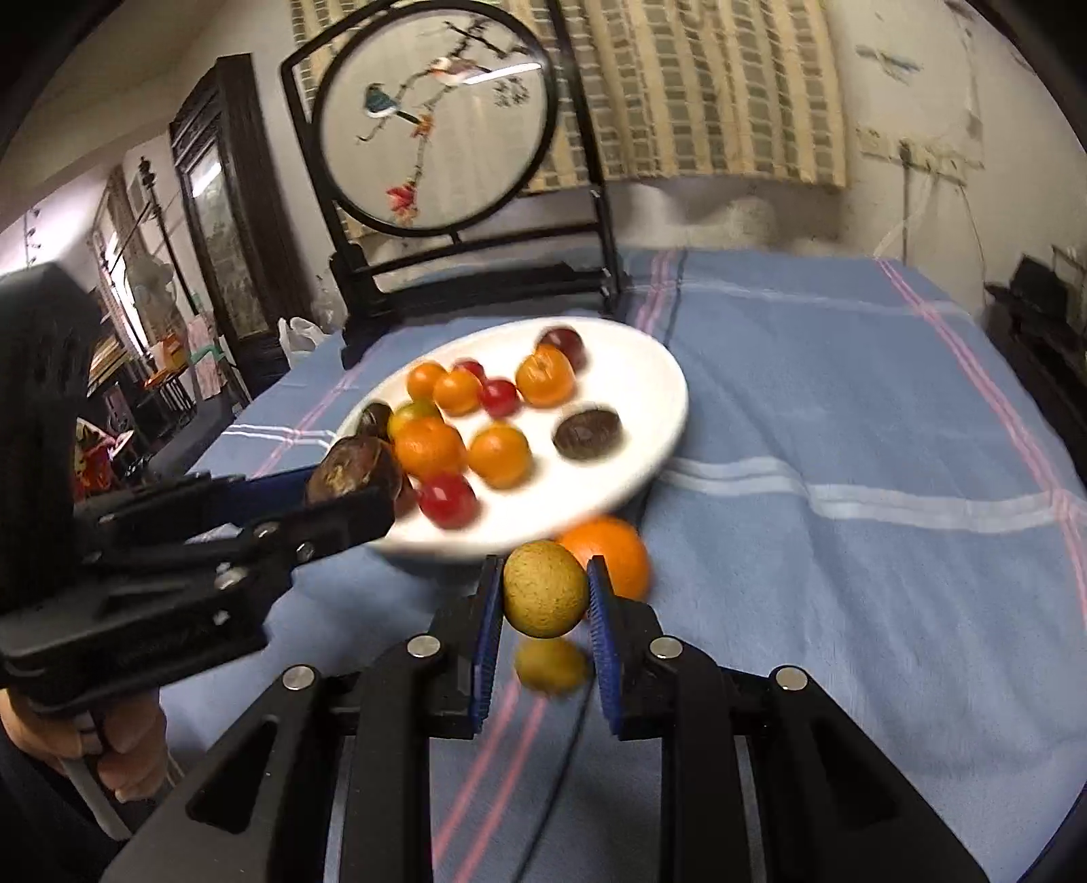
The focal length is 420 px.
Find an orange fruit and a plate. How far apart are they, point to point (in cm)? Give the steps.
Orange fruit: pixel (609, 538), depth ≈ 17.0 cm
Plate: pixel (632, 375), depth ≈ 30.0 cm
Difference across the image ≈ 10.2 cm
Depth difference = 30.0 - 17.0 = 13.0 cm
Distance = √(difference across the image² + depth difference²) = √(10.2² + 13.0²) = 16.5 cm
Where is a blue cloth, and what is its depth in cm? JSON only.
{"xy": [866, 510], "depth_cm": 18.4}
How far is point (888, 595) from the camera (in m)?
0.145
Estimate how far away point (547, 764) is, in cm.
13.7
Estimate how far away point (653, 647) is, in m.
0.076
